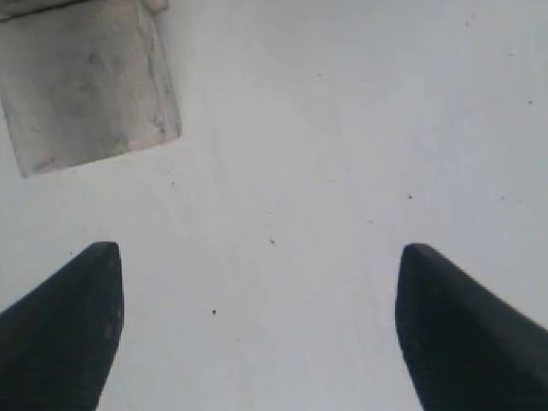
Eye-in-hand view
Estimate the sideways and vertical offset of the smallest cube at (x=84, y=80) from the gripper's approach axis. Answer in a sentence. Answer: To line the gripper up with the smallest cube at (x=84, y=80) in its own frame, it should move 0.04 m to the left and 0.04 m up.
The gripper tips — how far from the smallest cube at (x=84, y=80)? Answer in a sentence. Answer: The smallest cube at (x=84, y=80) is located 0.06 m from the end effector's fingertips.
